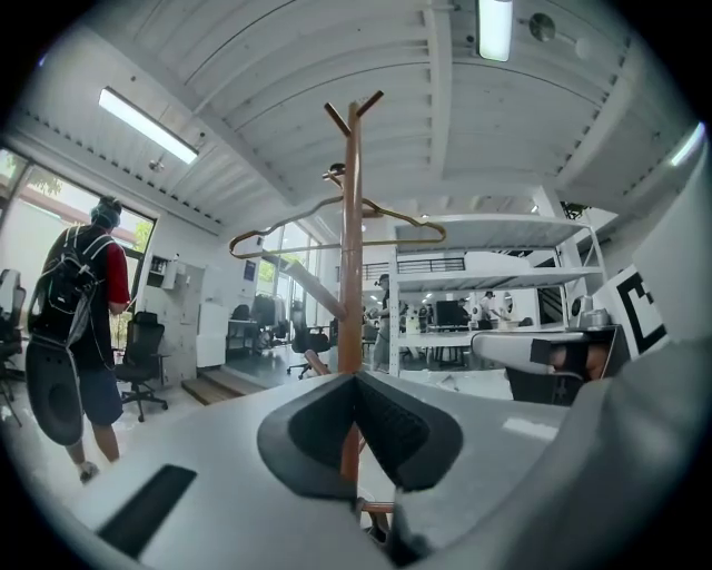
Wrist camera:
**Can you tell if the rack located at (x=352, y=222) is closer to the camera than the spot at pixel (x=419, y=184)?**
Yes.

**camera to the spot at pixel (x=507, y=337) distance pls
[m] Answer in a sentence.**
The depth of the spot at pixel (x=507, y=337) is 0.109 m.

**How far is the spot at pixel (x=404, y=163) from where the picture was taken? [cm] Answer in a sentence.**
The depth of the spot at pixel (x=404, y=163) is 168.9 cm.

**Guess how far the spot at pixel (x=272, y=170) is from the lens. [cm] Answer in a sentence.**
The distance from the camera to the spot at pixel (x=272, y=170) is 173.1 cm.

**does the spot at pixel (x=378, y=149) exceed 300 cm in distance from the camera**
No.

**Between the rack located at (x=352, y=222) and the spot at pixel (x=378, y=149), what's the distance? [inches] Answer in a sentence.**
Measured point to point, the rack located at (x=352, y=222) and the spot at pixel (x=378, y=149) are 75.5 in apart.

